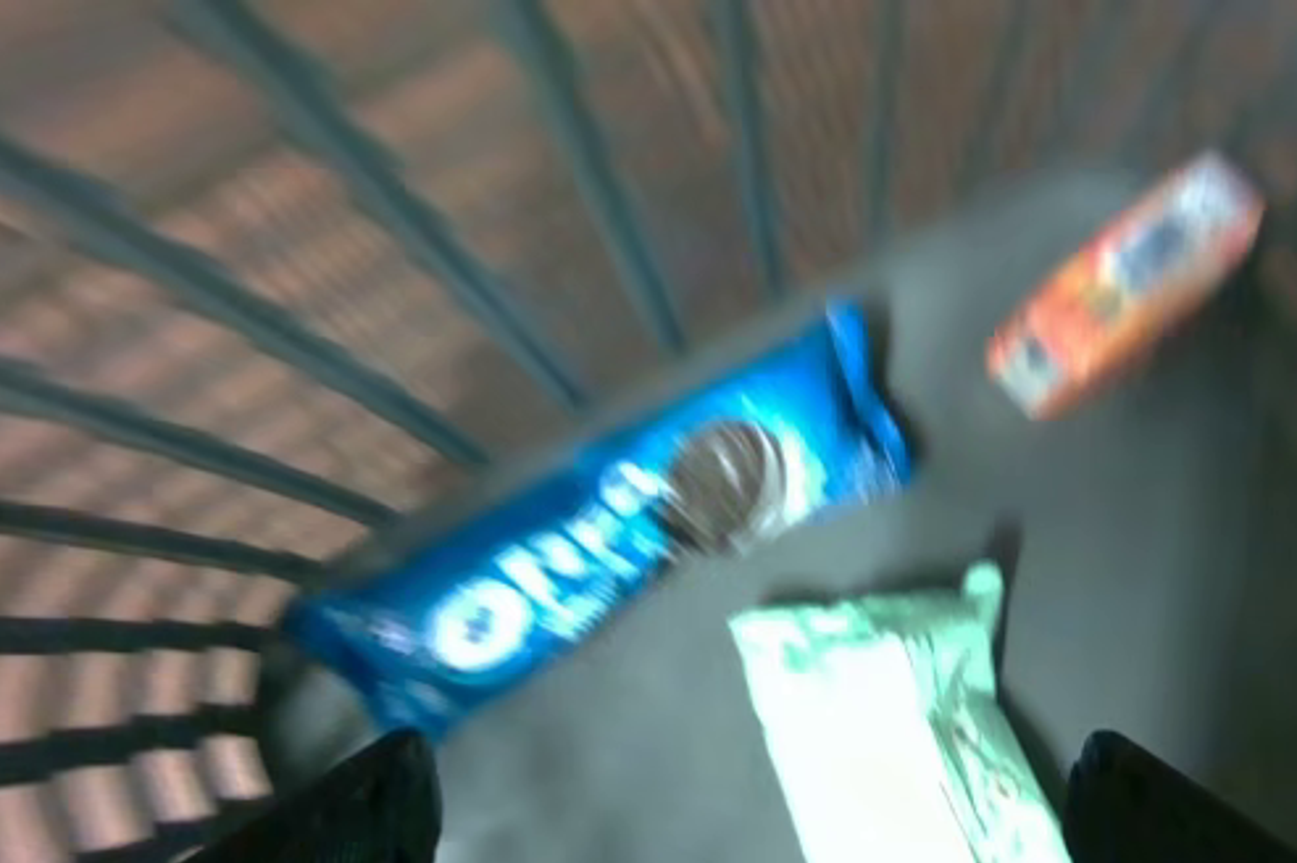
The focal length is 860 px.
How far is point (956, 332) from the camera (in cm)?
29.3
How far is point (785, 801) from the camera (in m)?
0.271
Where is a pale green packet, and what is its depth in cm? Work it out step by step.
Pixel: (927, 824)
Opposite edges: (794, 810), (1018, 752)
Apparent span = √((1018 − 794)² + (810 − 752)²) = 231 px
True span ≈ 6.8 cm
Depth = focal length × true span / apparent span = 860 × 6.8 / 231 = 25.3 cm
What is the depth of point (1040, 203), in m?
0.297
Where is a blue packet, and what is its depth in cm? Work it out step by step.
Pixel: (780, 445)
Opposite edges: (350, 680), (875, 390)
Apparent span = √((875 − 350)² + (680 − 390)²) = 600 px
True span ≈ 18.4 cm
Depth = focal length × true span / apparent span = 860 × 18.4 / 600 = 26.4 cm
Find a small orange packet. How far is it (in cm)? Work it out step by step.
Pixel: (1137, 280)
Opposite edges: (1090, 245), (1164, 330)
Apparent span = √((1164 − 1090)² + (330 − 245)²) = 113 px
True span ≈ 3.4 cm
Depth = focal length × true span / apparent span = 860 × 3.4 / 113 = 25.9 cm
